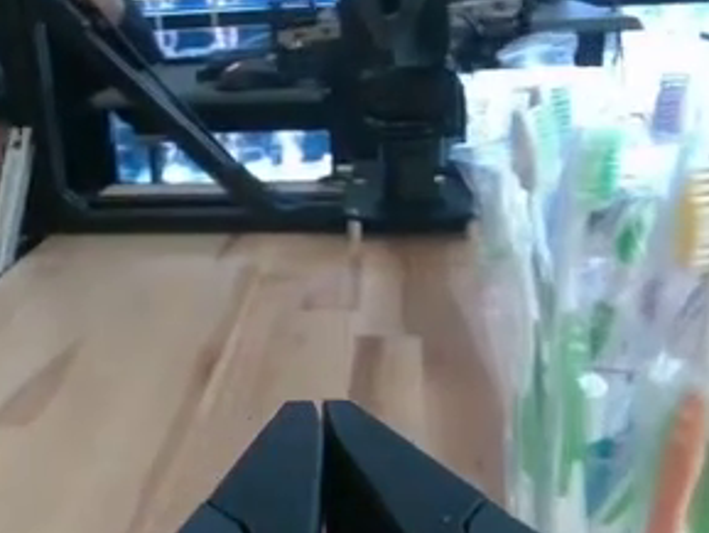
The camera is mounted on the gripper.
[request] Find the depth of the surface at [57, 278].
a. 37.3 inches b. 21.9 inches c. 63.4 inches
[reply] b
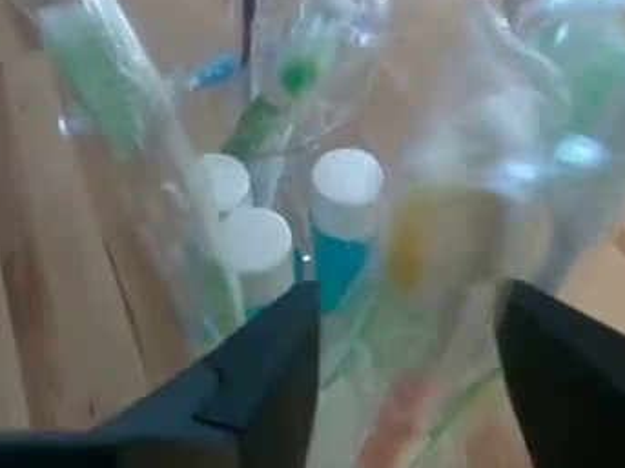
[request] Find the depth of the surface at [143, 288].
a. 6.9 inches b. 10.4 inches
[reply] b
